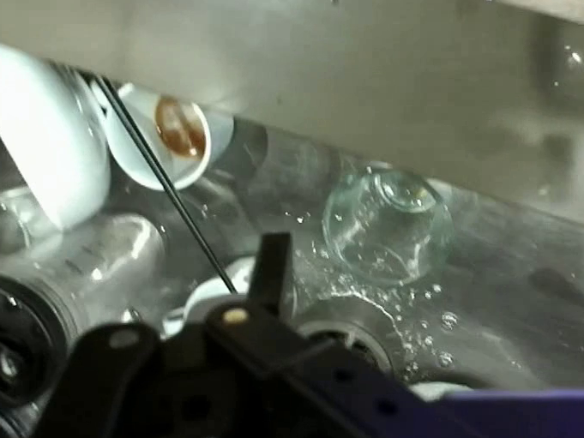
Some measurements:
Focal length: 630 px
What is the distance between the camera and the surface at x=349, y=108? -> 0.323 metres.
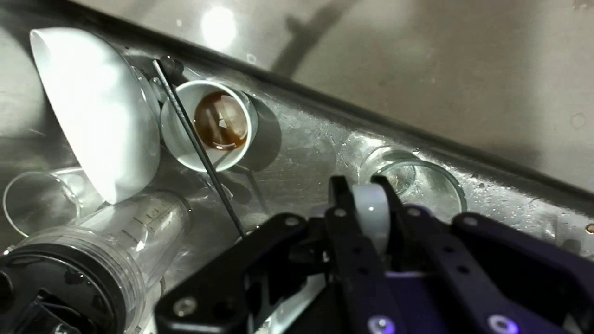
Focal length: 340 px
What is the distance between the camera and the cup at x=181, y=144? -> 0.333 metres.
